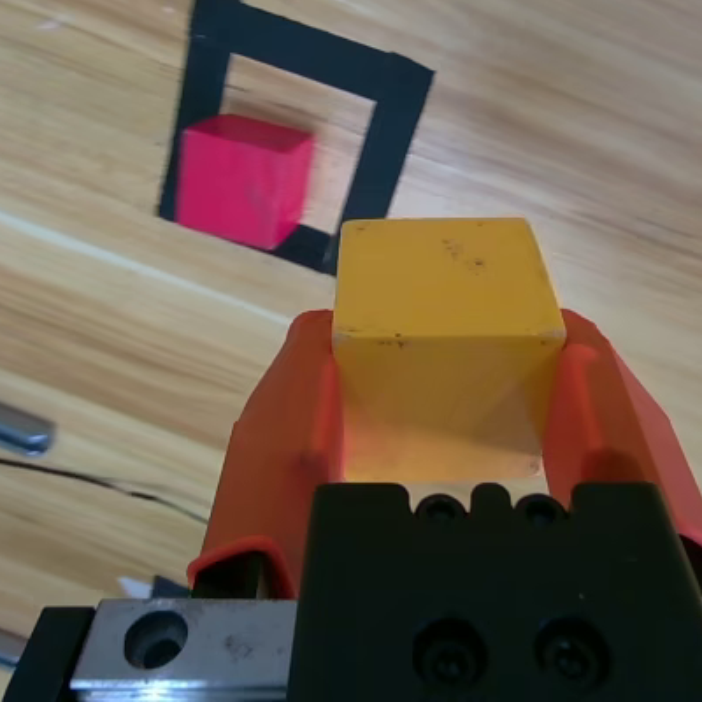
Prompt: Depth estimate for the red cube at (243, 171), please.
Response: That's 258 mm.

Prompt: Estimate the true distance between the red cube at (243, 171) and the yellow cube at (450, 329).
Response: Around 163 mm, point to point.

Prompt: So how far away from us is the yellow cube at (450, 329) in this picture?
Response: About 120 mm from the camera.

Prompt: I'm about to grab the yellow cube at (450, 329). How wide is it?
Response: 39 mm

